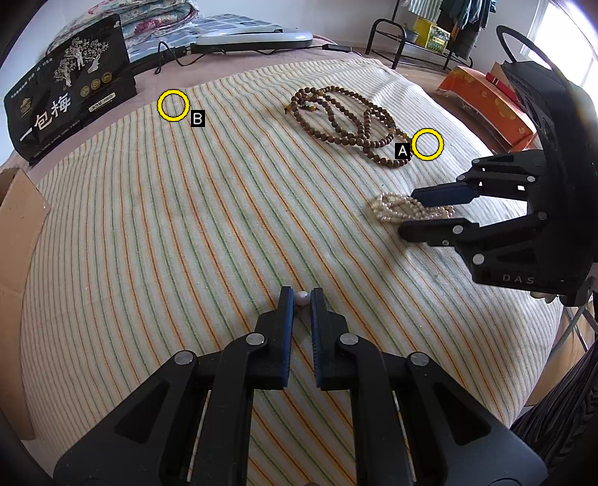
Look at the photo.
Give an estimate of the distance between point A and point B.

I'd say 291 millimeters.

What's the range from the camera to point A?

217 millimeters, roughly.

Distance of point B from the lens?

It's roughly 204 millimeters from the lens.

